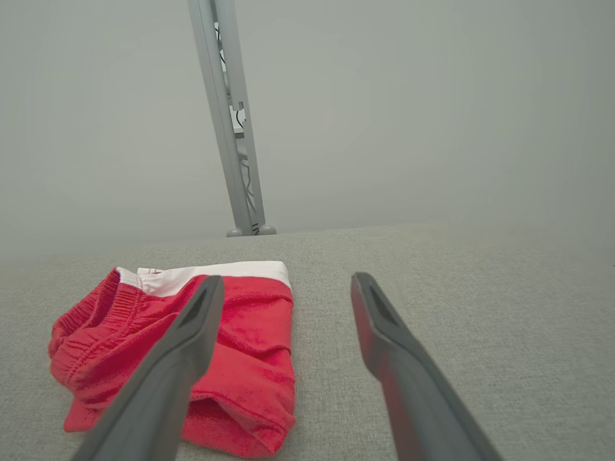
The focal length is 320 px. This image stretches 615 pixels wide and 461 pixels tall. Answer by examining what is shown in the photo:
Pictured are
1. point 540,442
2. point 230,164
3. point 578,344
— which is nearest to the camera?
point 540,442

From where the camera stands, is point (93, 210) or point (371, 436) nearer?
point (371, 436)

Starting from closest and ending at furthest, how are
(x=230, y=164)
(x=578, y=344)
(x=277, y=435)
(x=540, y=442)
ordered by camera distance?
(x=277, y=435) → (x=540, y=442) → (x=578, y=344) → (x=230, y=164)

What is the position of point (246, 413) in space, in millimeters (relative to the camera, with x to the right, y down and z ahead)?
(-30, 91, 147)

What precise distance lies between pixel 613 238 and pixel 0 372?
1064 millimetres

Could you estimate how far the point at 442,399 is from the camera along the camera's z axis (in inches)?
2.50

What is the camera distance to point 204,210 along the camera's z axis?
2.253 feet

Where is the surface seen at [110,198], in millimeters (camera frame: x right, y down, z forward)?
(-427, -69, 661)

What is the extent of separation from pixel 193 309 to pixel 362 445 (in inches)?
5.69

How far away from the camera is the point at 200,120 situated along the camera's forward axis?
1.980ft

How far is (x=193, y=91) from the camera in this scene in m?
0.581

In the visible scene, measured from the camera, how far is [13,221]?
0.673 meters

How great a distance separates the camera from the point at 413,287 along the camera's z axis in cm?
29.3

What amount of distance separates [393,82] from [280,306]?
19.47 inches

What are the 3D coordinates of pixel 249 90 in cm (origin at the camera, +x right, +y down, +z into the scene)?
(-10.6, -25.2, 58.8)

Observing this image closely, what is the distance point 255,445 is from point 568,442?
0.172 m

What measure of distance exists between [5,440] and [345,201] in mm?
616

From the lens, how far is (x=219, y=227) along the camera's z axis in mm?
707

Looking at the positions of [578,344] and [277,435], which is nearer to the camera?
[277,435]

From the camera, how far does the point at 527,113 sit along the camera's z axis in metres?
0.611

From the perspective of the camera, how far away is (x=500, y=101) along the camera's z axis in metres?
0.601

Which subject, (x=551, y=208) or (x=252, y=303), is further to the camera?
(x=551, y=208)

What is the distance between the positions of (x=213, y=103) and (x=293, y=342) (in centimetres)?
50.8
